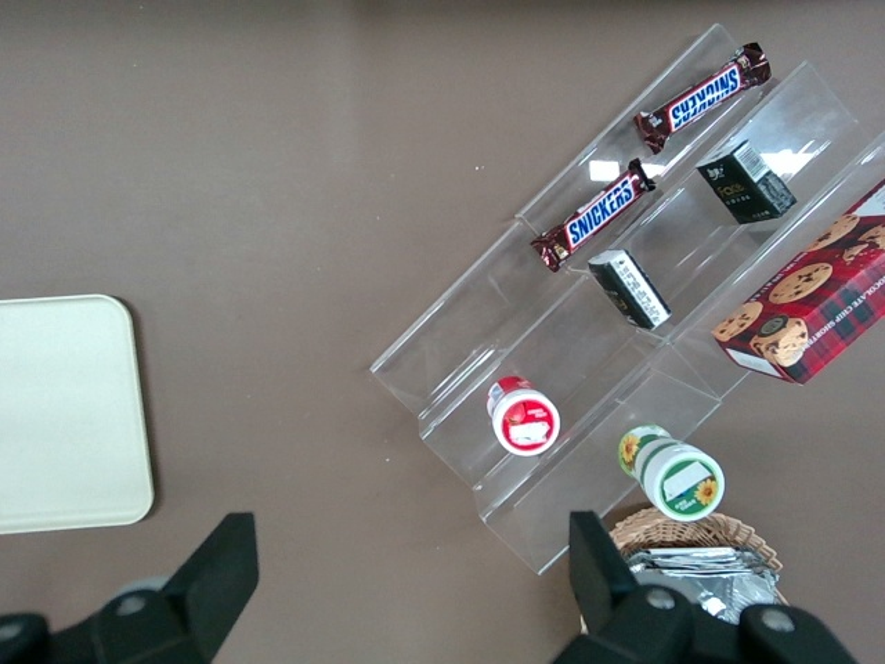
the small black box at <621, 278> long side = 3.0 inches.
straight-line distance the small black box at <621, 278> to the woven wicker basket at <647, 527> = 12.5 inches.
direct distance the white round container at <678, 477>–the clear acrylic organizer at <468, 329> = 11.0 inches.
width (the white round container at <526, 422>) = 1.9 inches.
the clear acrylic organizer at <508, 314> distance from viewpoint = 23.9 inches.
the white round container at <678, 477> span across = 1.9 inches.
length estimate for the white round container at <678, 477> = 3.5 inches.
